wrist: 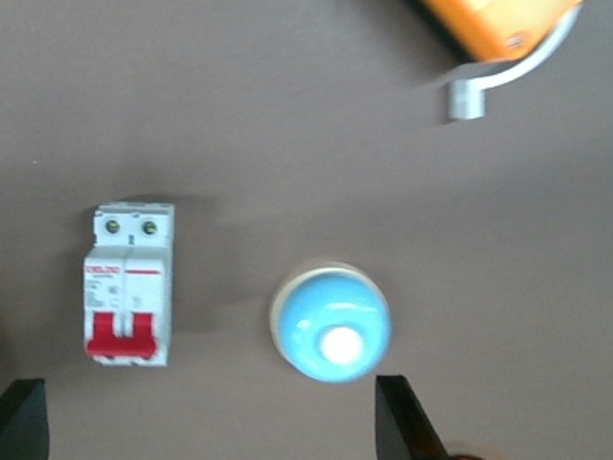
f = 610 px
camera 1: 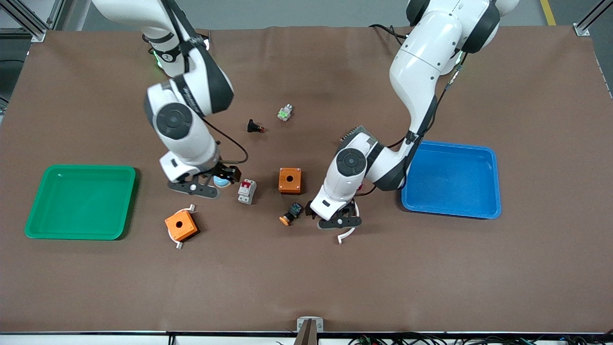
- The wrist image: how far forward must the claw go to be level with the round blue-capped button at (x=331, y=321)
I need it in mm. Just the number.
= 138
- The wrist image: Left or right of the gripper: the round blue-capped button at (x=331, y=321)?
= right
